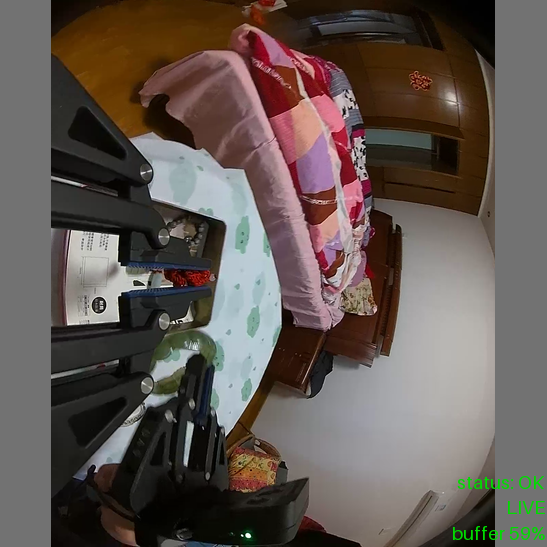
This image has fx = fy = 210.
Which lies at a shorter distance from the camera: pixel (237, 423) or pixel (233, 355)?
pixel (233, 355)
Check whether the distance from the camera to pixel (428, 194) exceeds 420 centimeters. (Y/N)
N.
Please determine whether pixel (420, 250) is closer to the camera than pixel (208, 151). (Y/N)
N.
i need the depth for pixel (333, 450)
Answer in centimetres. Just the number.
129.5
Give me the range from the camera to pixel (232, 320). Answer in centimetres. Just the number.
39.8
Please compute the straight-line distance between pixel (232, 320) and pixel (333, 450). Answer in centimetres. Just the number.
185.1
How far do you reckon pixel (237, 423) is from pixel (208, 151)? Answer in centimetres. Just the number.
151.8
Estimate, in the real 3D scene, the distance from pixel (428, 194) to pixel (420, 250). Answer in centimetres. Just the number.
114.6
